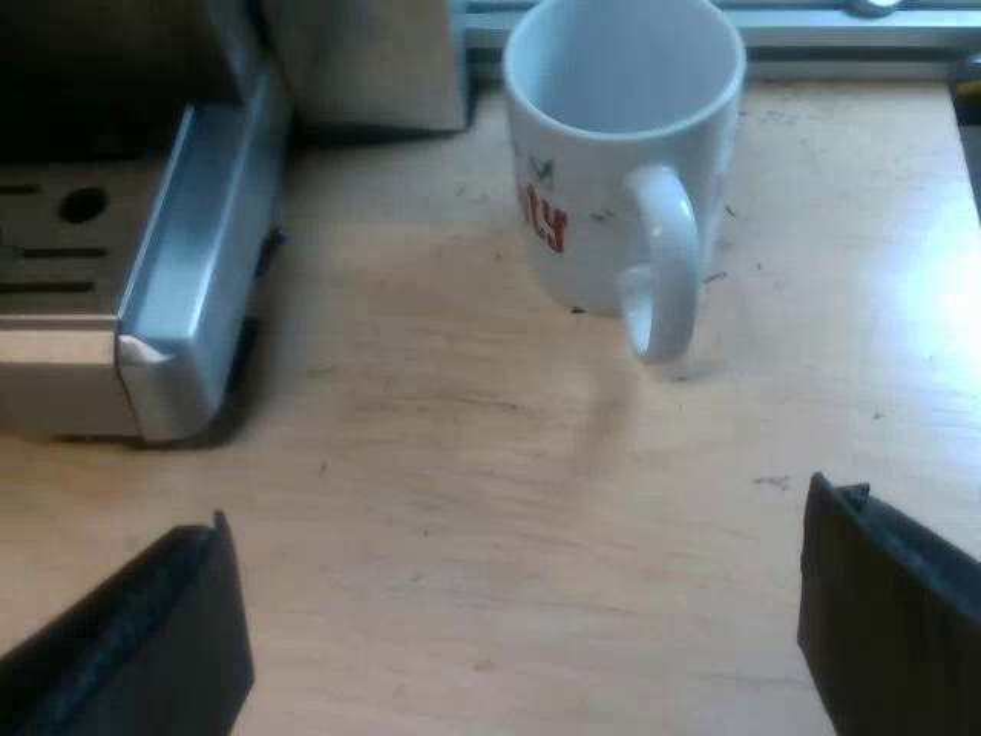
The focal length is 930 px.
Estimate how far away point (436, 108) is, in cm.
43.1
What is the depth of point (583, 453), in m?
0.349
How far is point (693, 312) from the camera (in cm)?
31.0
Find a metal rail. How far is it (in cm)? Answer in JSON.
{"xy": [813, 28], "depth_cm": 42.5}
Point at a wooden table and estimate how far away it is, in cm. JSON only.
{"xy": [460, 491], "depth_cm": 34.5}
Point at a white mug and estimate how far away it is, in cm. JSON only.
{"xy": [613, 154], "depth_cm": 30.5}
